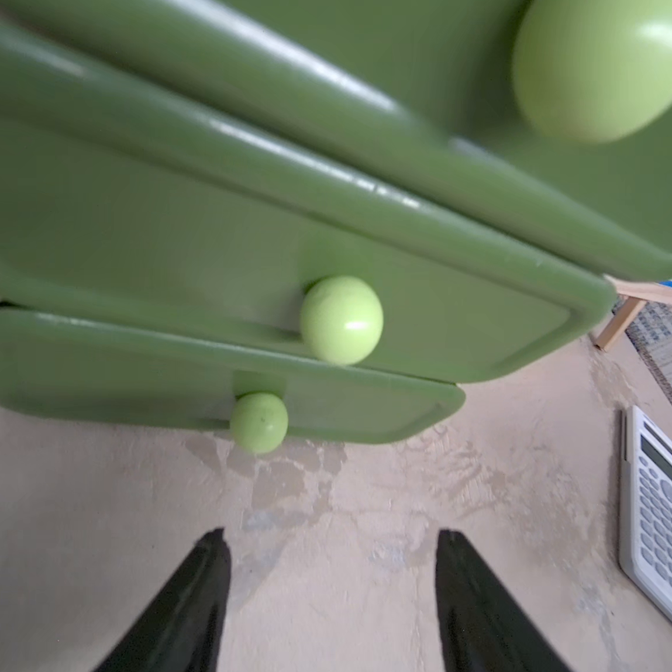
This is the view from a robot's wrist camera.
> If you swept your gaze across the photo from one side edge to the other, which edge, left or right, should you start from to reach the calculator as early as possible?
right
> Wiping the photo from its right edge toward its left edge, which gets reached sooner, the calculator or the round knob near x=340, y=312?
the calculator
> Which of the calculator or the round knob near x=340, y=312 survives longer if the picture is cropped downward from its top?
the calculator
